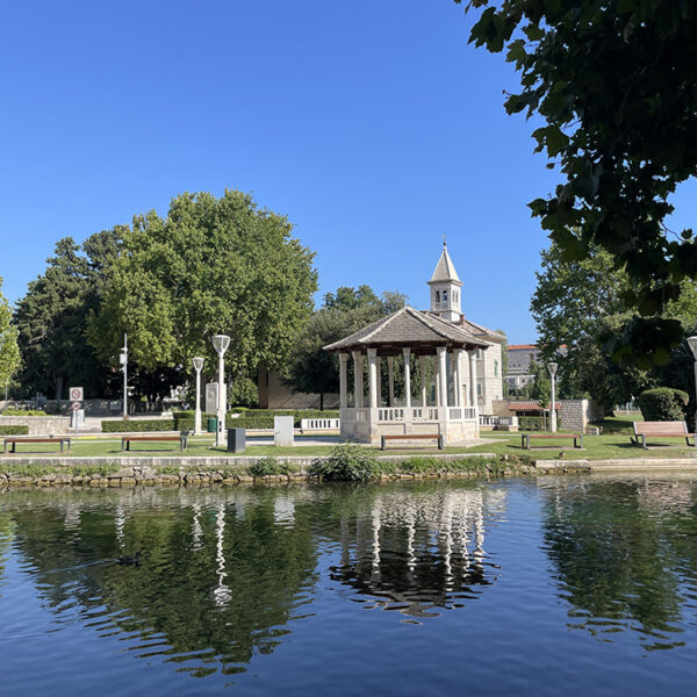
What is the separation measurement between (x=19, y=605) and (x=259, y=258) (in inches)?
1616

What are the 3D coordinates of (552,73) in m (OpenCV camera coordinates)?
(1.42, -1.91, 4.26)

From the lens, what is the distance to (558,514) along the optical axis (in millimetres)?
14156

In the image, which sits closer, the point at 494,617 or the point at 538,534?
the point at 494,617

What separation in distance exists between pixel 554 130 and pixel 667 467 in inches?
850

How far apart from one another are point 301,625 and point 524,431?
107 feet

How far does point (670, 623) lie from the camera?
743 centimetres

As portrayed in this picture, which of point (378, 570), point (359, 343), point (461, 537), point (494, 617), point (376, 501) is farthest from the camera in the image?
point (359, 343)

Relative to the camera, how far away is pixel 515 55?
172 inches

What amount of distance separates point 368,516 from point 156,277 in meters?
35.9

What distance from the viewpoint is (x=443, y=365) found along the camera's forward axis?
27109 mm

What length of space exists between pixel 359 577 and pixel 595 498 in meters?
9.13

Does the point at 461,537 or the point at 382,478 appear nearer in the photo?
the point at 461,537

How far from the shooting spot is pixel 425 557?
34.7ft

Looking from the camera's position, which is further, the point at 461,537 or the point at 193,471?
the point at 193,471

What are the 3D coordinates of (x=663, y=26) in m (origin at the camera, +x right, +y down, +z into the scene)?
(1.61, -1.65, 3.13)

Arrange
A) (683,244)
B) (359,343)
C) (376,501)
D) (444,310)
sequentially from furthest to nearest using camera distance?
(444,310), (359,343), (376,501), (683,244)

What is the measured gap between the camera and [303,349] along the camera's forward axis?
48688 millimetres

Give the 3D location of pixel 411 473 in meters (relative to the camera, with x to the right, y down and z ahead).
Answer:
(2.15, 4.23, 20.73)

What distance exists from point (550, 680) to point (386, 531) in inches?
268

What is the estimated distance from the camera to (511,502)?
1580 cm

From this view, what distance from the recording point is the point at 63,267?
6544 centimetres

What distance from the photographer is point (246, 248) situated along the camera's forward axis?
158 feet
